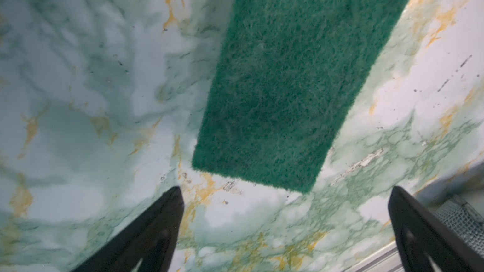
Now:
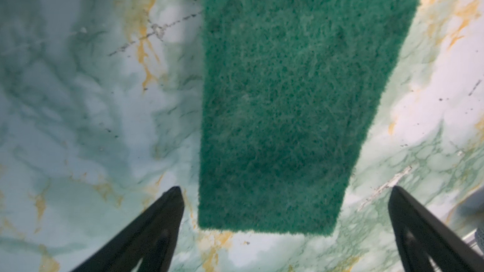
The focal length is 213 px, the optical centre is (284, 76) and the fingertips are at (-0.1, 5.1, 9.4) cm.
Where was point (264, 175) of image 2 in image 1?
[261, 124]
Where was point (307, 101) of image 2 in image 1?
[311, 60]
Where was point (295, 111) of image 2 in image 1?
[299, 67]
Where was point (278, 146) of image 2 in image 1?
[279, 98]
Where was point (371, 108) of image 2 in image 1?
[362, 77]
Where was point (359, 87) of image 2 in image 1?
[355, 56]
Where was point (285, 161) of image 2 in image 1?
[282, 114]
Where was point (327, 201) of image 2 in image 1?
[310, 159]
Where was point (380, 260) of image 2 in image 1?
[343, 239]
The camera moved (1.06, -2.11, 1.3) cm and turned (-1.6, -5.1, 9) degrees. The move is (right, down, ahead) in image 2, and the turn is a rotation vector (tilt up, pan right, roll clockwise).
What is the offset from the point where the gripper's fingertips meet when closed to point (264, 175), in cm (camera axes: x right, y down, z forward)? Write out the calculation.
Match in image 1: (261, 124)
Lens distortion: small
Without the rotation = (261, 124) rotated by (1.6, 5.1, -9) degrees = (287, 119)
Parallax in y = 119 - 175 = -56 px
Pixels from centre = 119 - 76 = 43 px
Depth = (focal length · move down - pixels from centre · move ahead) / parallax = (213 · (-2.11) - 43 · 1.3) / (-56) = (-449.43 - 55.9) / (-56) = -505.33 / (-56) = 9.0 cm
Right of the camera ≈ -0.9 cm
Down from the camera ≈ 4.0 cm
Offset = (right, down, depth) - fingertips = (-0.9, 4.0, 9.0) - (-0.1, 5.1, 9.4) = (-0.8, -1.1, -0.4) cm
Between the fingers? maybe
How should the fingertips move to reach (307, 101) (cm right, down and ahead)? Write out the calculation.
Match in image 1: (311, 60)
Lens distortion: small
Without the rotation = (311, 60) rotated by (1.6, 5.1, -9) degrees = (327, 48)
Parallax in y = 48 - 101 = -53 px
Pixels from centre = 48 - 76 = -28 px
Depth = (focal length · move down - pixels from centre · move ahead) / parallax = (213 · (-2.11) - (-28) · 1.3) / (-53) = (-449.43 - (-36.4)) / (-53) = -413.03 / (-53) = 7.8 cm
Right of the camera = (x - centre x) · depth / focal length = (307 - 284) · 7.8 / 213 = 0.8 cm
Down from the camera = (y - centre y) · depth / focal length = (101 - 76) · 7.8 / 213 = 0.9 cm
Offset = (right, down, depth) - fingertips = (0.8, 0.9, 7.8) - (-0.1, 5.1, 9.4) = (0.9, -4.2, -1.6) cm
Between the fingers? no
